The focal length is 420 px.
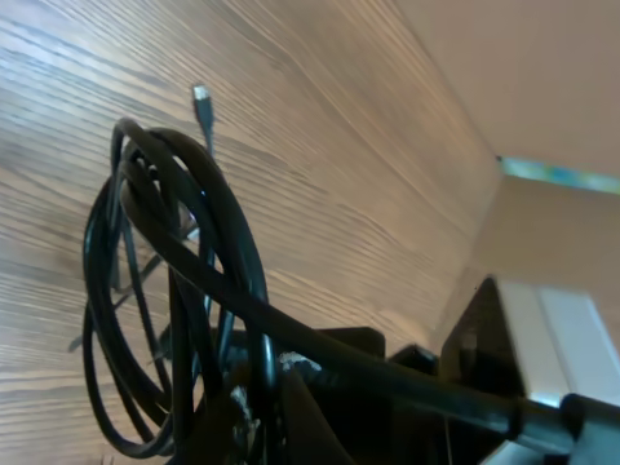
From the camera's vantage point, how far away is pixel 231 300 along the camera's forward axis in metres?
0.088

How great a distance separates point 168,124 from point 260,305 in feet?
1.113

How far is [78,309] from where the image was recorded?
1.206ft

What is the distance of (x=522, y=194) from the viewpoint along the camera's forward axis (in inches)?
36.59

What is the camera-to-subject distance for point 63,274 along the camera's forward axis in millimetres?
350

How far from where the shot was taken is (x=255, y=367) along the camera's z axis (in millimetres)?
85

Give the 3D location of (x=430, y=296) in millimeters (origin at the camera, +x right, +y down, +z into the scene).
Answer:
(241, 129, 872)

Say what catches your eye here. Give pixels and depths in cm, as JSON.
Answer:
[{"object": "small silver plug", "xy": [202, 103], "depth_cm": 40.1}]

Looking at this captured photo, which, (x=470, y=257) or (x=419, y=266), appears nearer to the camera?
(x=419, y=266)

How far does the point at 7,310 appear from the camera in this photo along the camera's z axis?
1.065 feet

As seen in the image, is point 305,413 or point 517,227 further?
point 517,227

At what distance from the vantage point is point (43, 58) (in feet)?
0.976

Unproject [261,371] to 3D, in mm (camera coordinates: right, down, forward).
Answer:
(-10, 28, 85)

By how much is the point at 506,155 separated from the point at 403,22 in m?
0.423

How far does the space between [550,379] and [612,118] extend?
679 mm

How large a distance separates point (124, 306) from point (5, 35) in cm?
24.0

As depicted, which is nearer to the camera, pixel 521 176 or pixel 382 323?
pixel 382 323

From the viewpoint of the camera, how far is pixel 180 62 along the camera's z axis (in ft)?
1.226
